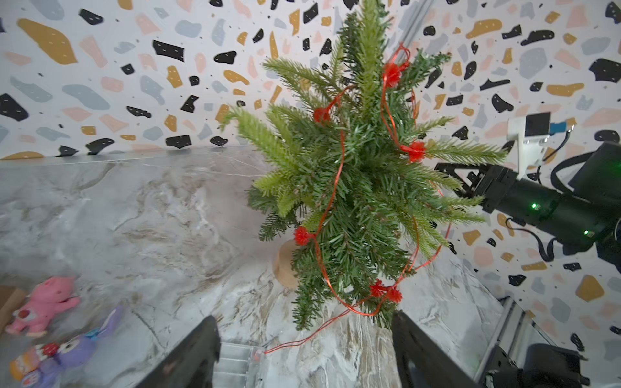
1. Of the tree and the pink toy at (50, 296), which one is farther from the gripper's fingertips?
The pink toy.
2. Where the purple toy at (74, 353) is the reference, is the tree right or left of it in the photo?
Right.
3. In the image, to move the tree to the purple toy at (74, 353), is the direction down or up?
Down.
